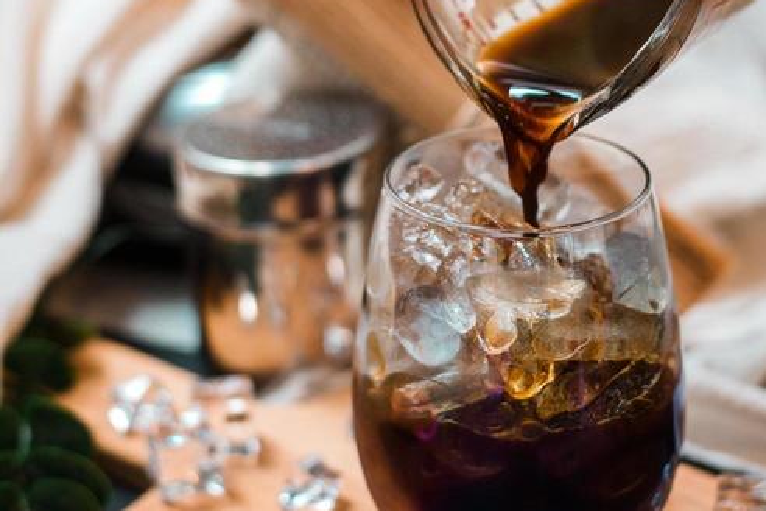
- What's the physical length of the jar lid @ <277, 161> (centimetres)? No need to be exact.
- 6cm.
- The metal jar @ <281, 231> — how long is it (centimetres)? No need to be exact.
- 8cm.
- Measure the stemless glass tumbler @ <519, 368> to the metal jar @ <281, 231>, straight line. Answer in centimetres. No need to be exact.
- 15cm.
